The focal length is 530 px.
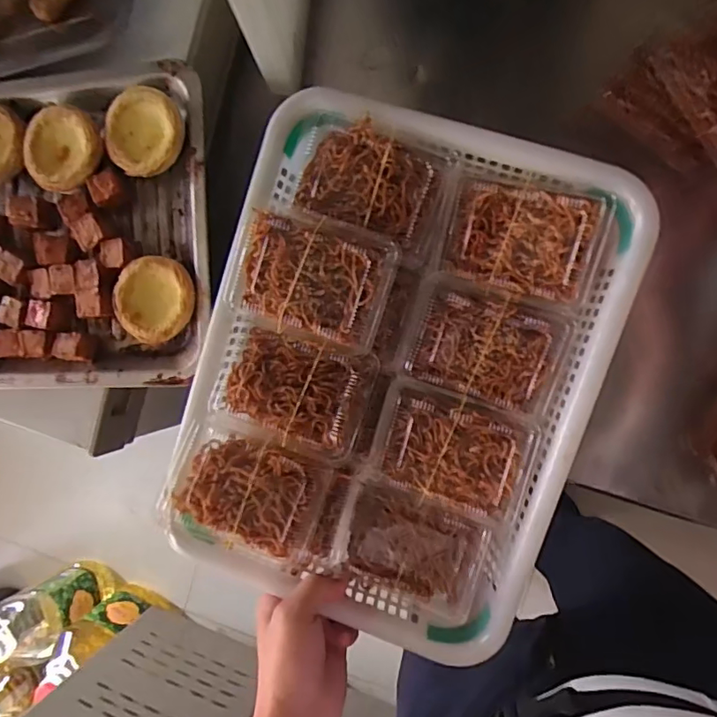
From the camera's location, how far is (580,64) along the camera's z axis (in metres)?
0.595

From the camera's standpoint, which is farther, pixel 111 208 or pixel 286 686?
pixel 111 208

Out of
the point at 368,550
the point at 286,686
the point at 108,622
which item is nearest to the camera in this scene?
the point at 286,686

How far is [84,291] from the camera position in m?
0.457

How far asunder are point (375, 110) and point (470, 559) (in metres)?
0.348

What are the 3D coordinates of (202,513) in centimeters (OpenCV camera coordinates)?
(-11.8, 11.7, 40.0)

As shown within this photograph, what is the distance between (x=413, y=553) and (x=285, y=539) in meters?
0.107

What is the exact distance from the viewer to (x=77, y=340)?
18.33 inches

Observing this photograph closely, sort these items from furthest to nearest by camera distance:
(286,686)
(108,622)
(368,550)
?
(108,622) → (368,550) → (286,686)

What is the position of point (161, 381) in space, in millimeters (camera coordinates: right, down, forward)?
(-171, 19, 458)

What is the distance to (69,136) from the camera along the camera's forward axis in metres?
0.460

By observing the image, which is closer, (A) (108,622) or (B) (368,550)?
(B) (368,550)

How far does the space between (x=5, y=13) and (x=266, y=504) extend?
49.3 cm

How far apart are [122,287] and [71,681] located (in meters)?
0.940

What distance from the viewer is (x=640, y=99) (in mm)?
437

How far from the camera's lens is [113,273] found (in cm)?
45.8

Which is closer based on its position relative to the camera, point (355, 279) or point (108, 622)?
point (355, 279)

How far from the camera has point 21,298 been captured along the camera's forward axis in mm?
474

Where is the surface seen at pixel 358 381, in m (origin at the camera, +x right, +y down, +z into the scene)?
(0.000, 0.017, 0.405)

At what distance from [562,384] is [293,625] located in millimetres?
262

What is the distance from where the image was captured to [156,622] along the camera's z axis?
4.137 ft

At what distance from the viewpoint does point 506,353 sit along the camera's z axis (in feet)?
1.312

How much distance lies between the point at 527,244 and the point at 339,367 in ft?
0.547
